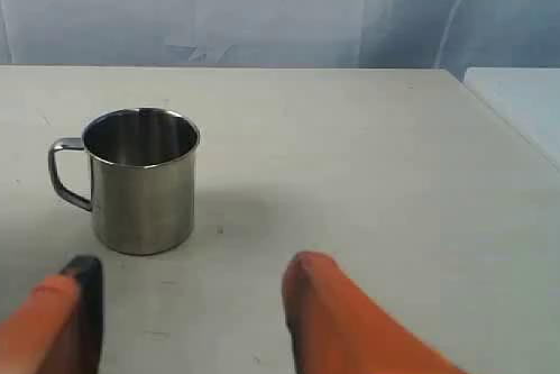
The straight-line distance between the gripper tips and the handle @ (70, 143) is 29.6 centimetres.
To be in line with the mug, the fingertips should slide 4.7 centimetres to the left.
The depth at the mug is 43.6 centimetres.
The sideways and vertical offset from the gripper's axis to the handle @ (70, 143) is 9.3 centimetres to the left and 6.3 centimetres down.
